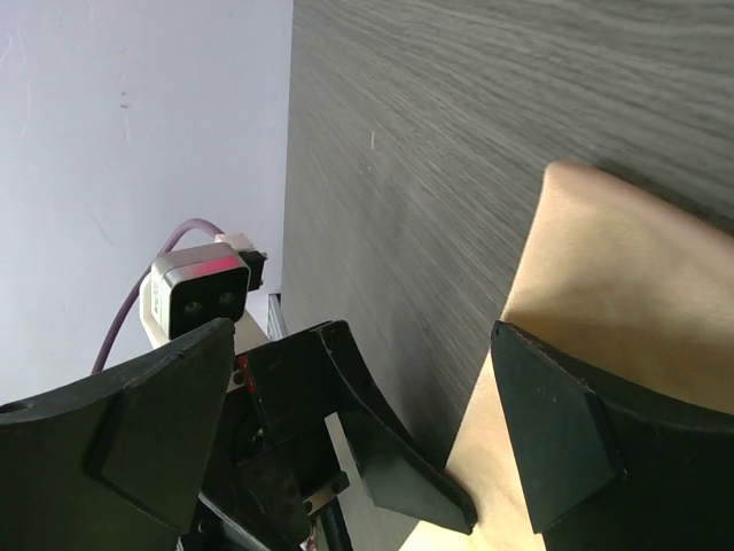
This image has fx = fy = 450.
Pixel 45,48 closer than 20 cm to the lens? Return a boolean. -> false
For the log: distance between pixel 496,274 and pixel 400,287 (cm)? Digits only. -> 8.7
How far is pixel 489,150 from me, looking through this camera (cm)? Digits only. -> 16.9
Estimate the distance from the camera to pixel 547,514. (Unit: cm) Digits only. -> 10.2
Straight-line distance, pixel 45,48 to pixel 547,514 (cm)? Digits only. -> 55.3
Tell me the distance from the viewpoint to pixel 590,153. (Unit: cm) Digits only. -> 12.6
Tell me if pixel 496,274 is beyond 20 cm from the camera. Return a boolean. -> false
How far does the camera sit from pixel 465,363 (cm)? Digits only. -> 19.7
